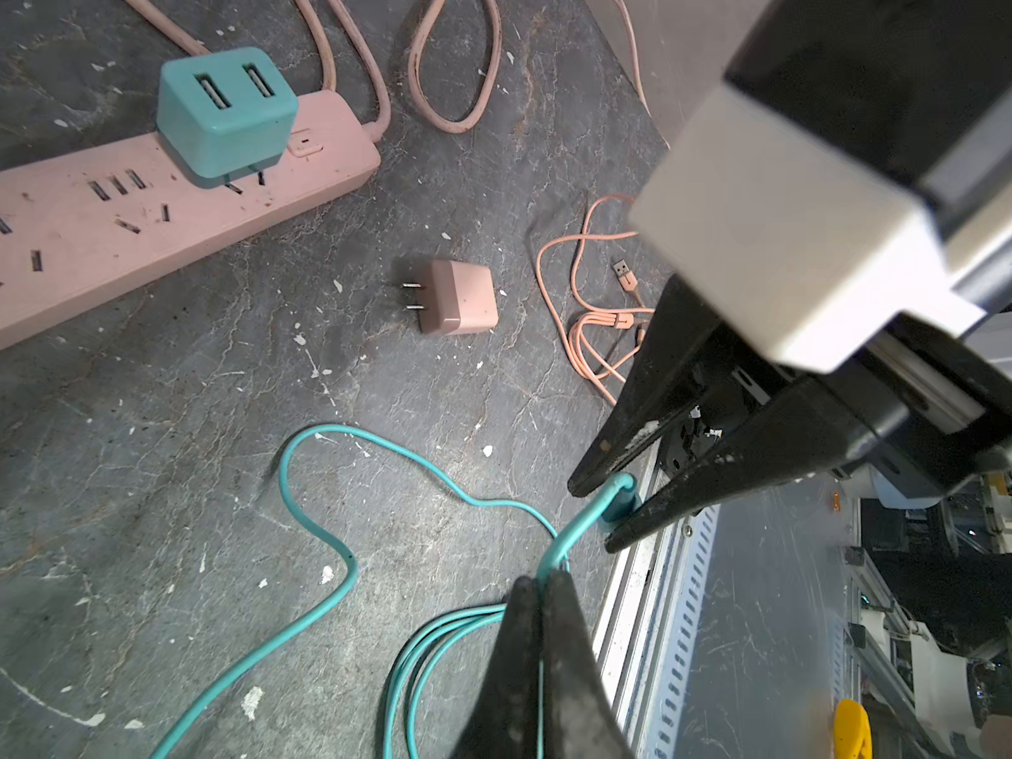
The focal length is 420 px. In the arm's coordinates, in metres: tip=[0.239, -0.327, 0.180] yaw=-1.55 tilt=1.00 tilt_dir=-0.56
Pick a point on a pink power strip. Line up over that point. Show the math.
Pink power strip: at (56, 233)
Spot straight below the gripper: (333, 552)
Error right in the image ≈ -0.117 m
Error up in the image ≈ 0.108 m
Image right, in the arm's axes = (cos(yaw), sin(yaw)) = (cos(-1.55), sin(-1.55)) = (0.021, -1.000)
Image up, in the arm's axes = (-sin(yaw), cos(yaw)) = (1.000, 0.021)
Move = error right · image right + error up · image up = -0.117 · (0.021, -1.000) + 0.108 · (1.000, 0.021) = (0.106, 0.119) m
New position = tip + move = (0.239, -0.327) + (0.106, 0.119) = (0.345, -0.208) m
Length of the move = √(0.106² + 0.119²) = 0.159 m
Lined up before moving (within 0.02 m)? 0.159 ≥ 0.02, so no
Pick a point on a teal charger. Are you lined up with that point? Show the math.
Teal charger: at (229, 104)
Spot straight below the gripper: (333, 552)
Error right in the image ≈ -0.078 m
Error up in the image ≈ 0.154 m
Image right, in the arm's axes = (cos(yaw), sin(yaw)) = (cos(-1.55), sin(-1.55)) = (0.021, -1.000)
Image up, in the arm's axes = (-sin(yaw), cos(yaw)) = (1.000, 0.021)
Move = error right · image right + error up · image up = -0.078 · (0.021, -1.000) + 0.154 · (1.000, 0.021) = (0.152, 0.081) m
New position = tip + move = (0.239, -0.327) + (0.152, 0.081) = (0.391, -0.246) m
Length of the move = √(0.152² + 0.081²) = 0.172 m
Lined up (within 0.02 m)? 0.172 ≥ 0.02, so no
